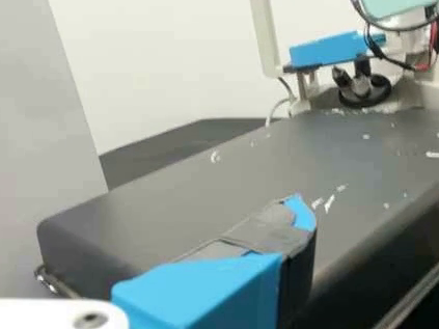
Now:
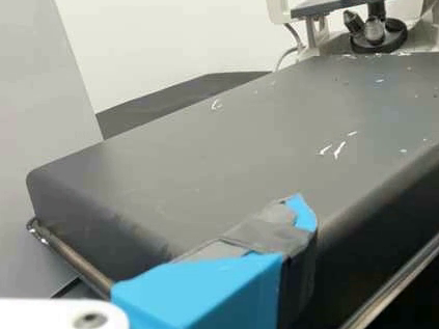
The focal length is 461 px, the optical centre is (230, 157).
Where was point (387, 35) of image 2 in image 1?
[373, 90]
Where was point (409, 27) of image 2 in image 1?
[393, 82]
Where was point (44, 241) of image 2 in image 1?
[52, 288]
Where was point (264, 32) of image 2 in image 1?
[257, 82]
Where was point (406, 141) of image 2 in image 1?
[388, 196]
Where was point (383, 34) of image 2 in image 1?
[369, 89]
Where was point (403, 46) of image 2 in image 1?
[387, 100]
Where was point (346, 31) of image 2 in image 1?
[334, 85]
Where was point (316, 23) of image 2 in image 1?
[306, 76]
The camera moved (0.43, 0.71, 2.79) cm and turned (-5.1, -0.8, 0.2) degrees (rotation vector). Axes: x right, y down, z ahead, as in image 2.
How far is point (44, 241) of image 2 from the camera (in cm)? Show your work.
Match in image 1: (52, 288)
Lens distortion: small
Corrected for the turn = (52, 288) rotated by (5.1, 0.8, -0.2) degrees = (63, 245)
Parallax in x = 63 - 44 = 19 px
Pixels from centre = 63 - 230 = -167 px
Depth = (focal length × move right - pixels from centre × move ahead) / parallax = (461 × 0.43 - (-167) × 2.79) / 19 = (198.23 - (-465.93)) / 19 = 664.16 / 19 = 35.0 cm
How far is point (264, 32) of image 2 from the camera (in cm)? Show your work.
Match in image 1: (257, 82)
Lens distortion: small
Corrected for the turn = (257, 82) rotated by (5.1, 0.8, -0.2) degrees = (264, 39)
Parallax in y = 39 - 32 = 7 px, too small to triangulate
Depth ≈ 121.3 cm
